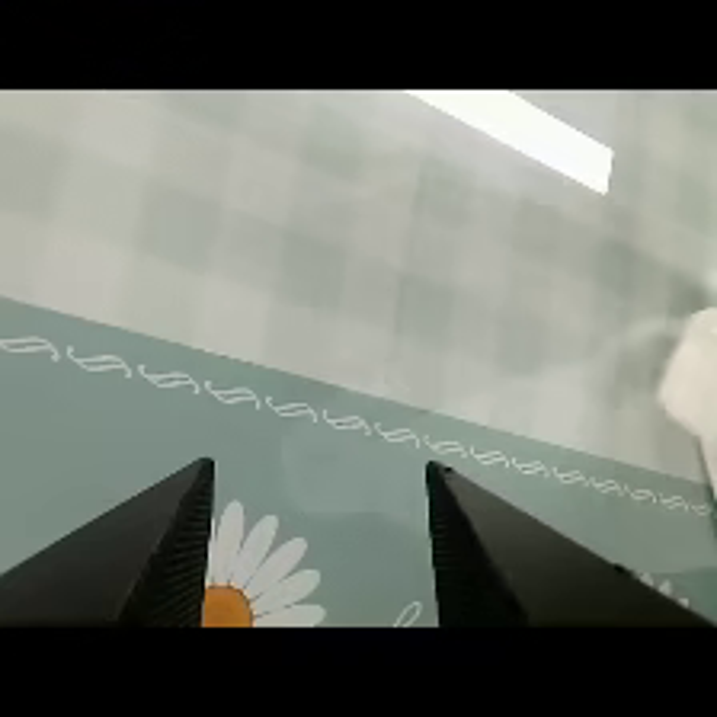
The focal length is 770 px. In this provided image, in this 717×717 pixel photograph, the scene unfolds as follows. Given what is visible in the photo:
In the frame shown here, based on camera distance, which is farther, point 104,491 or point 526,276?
point 526,276

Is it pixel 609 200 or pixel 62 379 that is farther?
pixel 609 200

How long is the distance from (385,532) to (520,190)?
0.793 feet

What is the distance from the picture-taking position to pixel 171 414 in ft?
1.240

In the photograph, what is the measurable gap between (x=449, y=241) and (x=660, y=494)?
24.2 centimetres

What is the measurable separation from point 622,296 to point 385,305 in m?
0.200

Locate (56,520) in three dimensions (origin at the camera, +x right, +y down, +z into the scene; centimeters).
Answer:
(-12.5, 6.7, 34.6)

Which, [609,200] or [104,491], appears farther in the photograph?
[609,200]

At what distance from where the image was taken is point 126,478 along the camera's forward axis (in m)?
0.364

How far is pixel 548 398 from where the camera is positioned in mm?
501

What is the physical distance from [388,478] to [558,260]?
19.8 cm

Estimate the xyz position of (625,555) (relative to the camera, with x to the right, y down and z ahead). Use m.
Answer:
(0.198, 0.125, 0.521)

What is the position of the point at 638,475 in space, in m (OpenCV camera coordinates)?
(0.212, 0.073, 0.534)

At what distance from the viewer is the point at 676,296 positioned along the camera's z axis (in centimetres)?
57.2

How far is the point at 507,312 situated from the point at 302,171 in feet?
0.527

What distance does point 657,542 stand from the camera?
0.537 m

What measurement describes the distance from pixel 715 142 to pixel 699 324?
0.154 meters

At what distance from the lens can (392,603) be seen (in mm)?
428

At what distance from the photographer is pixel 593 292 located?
0.530 m

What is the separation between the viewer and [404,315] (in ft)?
1.482

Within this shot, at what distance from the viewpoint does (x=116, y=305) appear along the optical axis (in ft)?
1.215
